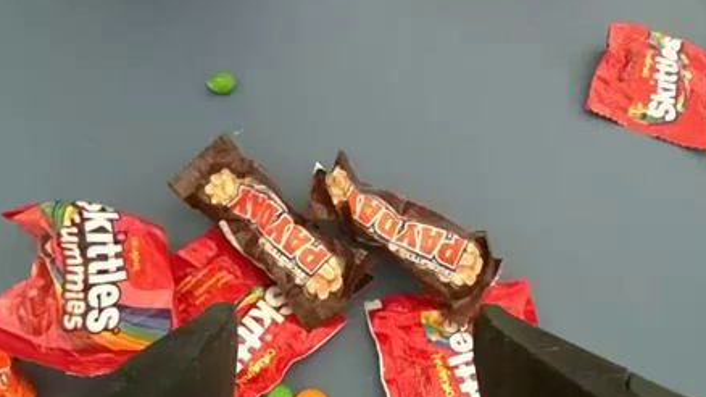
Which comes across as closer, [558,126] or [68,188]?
[68,188]

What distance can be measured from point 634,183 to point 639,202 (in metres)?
0.01

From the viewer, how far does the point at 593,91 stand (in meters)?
0.32

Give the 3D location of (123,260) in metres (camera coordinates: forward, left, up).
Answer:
(0.196, 0.090, -0.024)

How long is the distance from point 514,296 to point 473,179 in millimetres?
68

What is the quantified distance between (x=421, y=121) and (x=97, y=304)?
0.621ft

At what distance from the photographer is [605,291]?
0.813 ft

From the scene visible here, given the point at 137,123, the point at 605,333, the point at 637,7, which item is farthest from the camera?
the point at 637,7

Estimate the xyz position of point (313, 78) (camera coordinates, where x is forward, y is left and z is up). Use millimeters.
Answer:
(301, 23, 68)

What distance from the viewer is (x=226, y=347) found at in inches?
3.45

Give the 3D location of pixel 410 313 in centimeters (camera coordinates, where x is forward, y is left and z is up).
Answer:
(22.2, -2.4, -4.9)

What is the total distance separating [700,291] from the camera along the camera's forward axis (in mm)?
255

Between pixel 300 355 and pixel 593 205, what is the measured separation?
0.17m

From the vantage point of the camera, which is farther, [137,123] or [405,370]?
[137,123]

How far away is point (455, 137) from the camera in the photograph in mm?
289

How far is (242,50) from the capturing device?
1.005ft

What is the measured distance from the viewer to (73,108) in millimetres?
266

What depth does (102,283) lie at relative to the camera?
18.8 centimetres

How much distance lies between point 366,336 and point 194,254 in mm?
82

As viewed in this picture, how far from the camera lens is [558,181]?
28.2 centimetres

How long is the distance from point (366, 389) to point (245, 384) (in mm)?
49

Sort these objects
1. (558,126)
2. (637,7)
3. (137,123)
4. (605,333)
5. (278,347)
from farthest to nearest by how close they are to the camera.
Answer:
(637,7) → (558,126) → (137,123) → (605,333) → (278,347)

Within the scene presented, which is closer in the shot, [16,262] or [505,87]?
[16,262]
